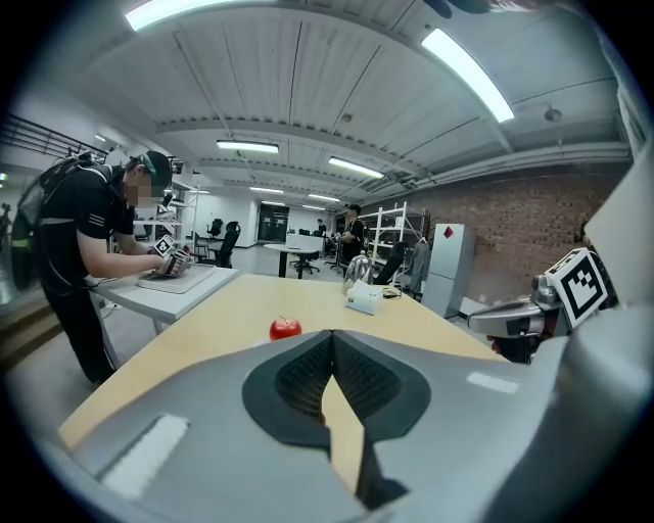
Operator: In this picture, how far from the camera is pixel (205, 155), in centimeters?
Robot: 298.6 cm
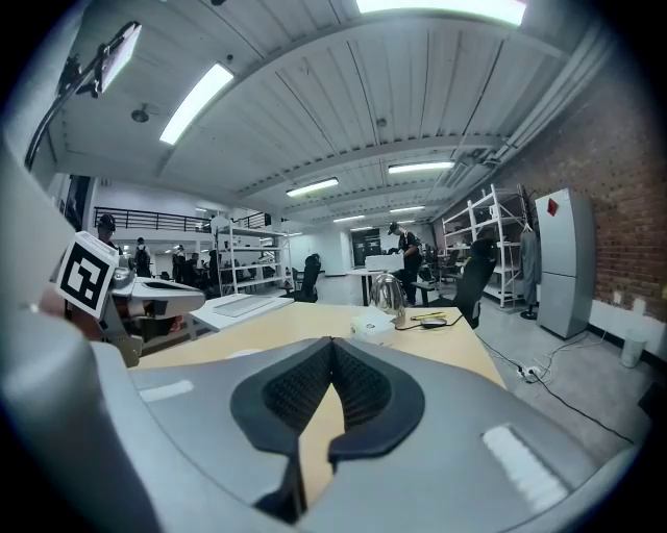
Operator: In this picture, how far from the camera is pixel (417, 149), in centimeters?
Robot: 205.1 cm
